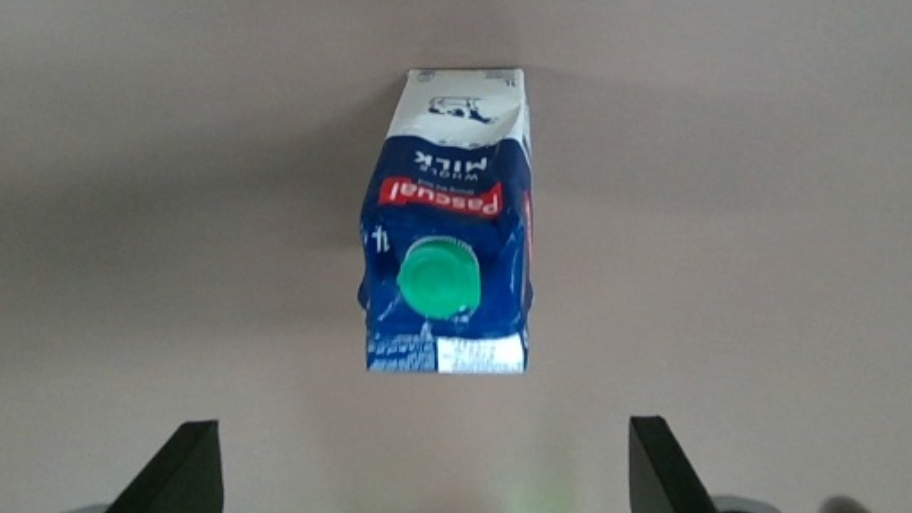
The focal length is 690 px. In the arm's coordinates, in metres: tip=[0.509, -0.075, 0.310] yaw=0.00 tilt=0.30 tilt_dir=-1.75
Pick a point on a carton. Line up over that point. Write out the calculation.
Carton: pixel (447, 247)
Going straight down, the gripper lands at: (469, 114)
Error right in the image ≈ -0.004 m
Error up in the image ≈ -0.019 m
Image right, in the arm's axes = (cos(yaw), sin(yaw)) = (cos(0.00), sin(0.00)) = (1.000, 0.000)
Image up, in the arm's axes = (-sin(yaw), cos(yaw)) = (0.000, 1.000)
Move = error right × image right + error up × image up = -0.004 × (1.000, 0.000) + (-0.019) × (0.000, 1.000) = (-0.004, -0.019) m
Goal = tip + move = (0.509, -0.075) + (-0.004, -0.019) = (0.505, -0.094) m
Distance to move = √((-0.004)² + (-0.019)²) = 0.019 m
Lined up before the move (within 0.02 m)? 0.019 < 0.02, so yes
